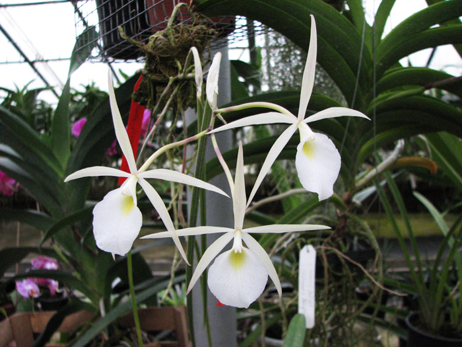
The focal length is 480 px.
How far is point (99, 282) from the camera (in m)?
0.95
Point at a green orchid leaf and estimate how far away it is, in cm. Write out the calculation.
Pixel: (65, 98)
Endpoints: (62, 166), (88, 28)
Apparent size = √((88 − 62)² + (166 − 28)²) = 140 px
Physical size ≈ 25.6 cm
Distance = focal length × physical size / apparent size = 480 × 25.6 / 140 = 87.8 cm
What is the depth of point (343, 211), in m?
0.81
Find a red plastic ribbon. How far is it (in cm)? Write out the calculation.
Pixel: (133, 129)
Endpoints: (123, 182), (141, 75)
Apparent size = √((141 − 123)² + (182 − 75)²) = 109 px
Physical size ≈ 11.6 cm
Distance = focal length × physical size / apparent size = 480 × 11.6 / 109 = 51.1 cm
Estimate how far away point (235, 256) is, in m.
0.39
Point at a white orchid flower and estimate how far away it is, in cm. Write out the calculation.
Pixel: (124, 197)
Endpoints: (109, 73), (131, 248)
Apparent size = √((131 − 109)² + (248 − 73)²) = 176 px
Physical size ≈ 13.6 cm
Distance = focal length × physical size / apparent size = 480 × 13.6 / 176 = 37.1 cm
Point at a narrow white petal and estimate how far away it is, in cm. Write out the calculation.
Pixel: (308, 71)
Endpoints: (301, 119), (312, 14)
Apparent size = √((312 − 301)² + (119 − 14)²) = 106 px
Physical size ≈ 8.2 cm
Distance = focal length × physical size / apparent size = 480 × 8.2 / 106 = 37.1 cm
